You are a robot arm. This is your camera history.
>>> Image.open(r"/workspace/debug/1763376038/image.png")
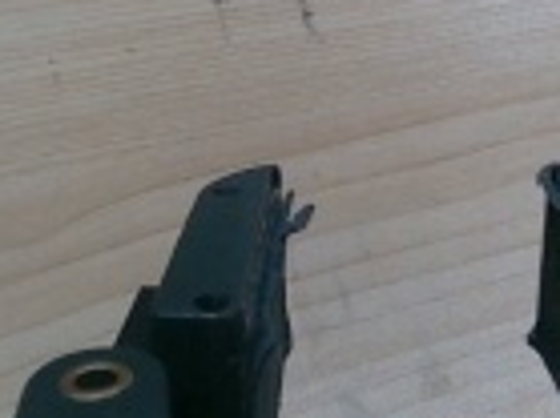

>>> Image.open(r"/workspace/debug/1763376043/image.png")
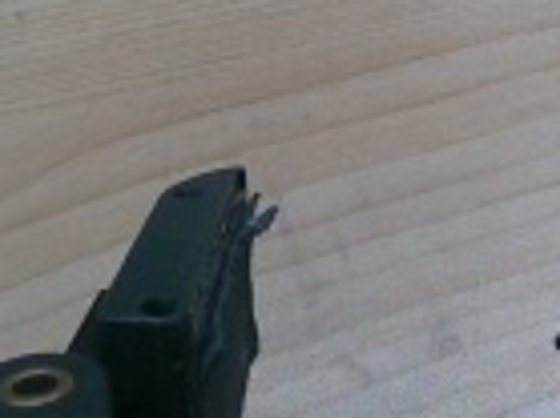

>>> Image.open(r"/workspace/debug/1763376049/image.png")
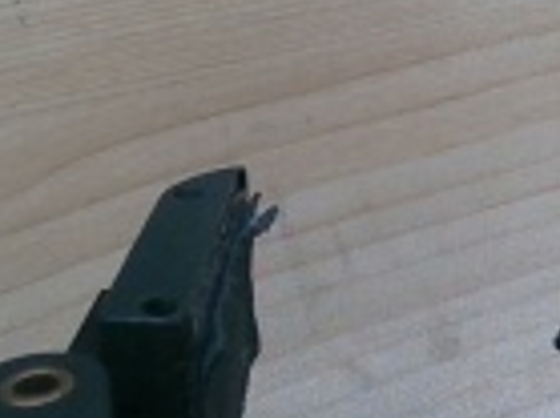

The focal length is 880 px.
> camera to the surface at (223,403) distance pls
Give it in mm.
Around 84 mm
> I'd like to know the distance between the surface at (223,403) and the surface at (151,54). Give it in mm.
Around 114 mm
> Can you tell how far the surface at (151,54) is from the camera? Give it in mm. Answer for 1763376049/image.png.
Around 184 mm
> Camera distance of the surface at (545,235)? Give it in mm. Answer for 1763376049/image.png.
Around 161 mm
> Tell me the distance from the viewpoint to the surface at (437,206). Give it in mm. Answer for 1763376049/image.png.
Around 164 mm
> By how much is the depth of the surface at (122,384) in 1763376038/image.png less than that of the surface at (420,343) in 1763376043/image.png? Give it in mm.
77 mm
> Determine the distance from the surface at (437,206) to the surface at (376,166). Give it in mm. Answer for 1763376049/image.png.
Around 14 mm
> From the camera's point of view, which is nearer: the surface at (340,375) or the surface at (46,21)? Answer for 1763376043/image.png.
The surface at (340,375)
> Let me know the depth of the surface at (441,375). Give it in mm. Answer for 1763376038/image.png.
Around 165 mm
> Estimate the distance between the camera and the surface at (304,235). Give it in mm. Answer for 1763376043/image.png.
Around 161 mm
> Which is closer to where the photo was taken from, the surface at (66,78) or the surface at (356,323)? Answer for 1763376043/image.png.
The surface at (356,323)
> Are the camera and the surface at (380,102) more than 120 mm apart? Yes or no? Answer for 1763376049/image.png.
Yes
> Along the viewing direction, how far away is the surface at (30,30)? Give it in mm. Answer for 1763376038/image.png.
Around 216 mm
